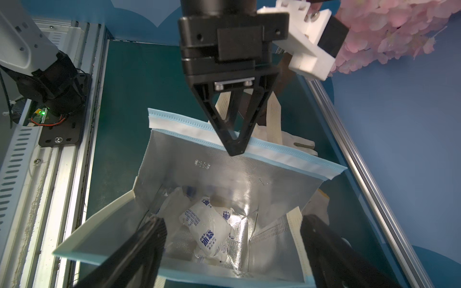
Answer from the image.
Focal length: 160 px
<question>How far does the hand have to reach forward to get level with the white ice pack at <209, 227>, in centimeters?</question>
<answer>Looking down the gripper's axis, the fingertips are behind the white ice pack at <209, 227> by 14.6cm.</answer>
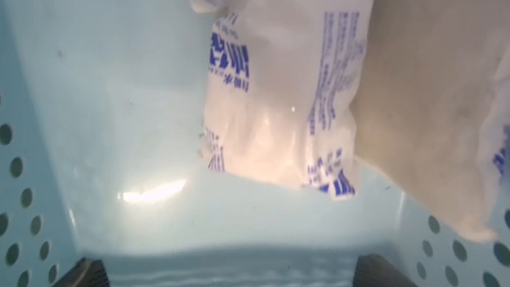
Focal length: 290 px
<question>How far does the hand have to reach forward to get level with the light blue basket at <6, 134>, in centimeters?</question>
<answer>Looking down the gripper's axis, the fingertips are behind the light blue basket at <6, 134> by 4.4cm.</answer>
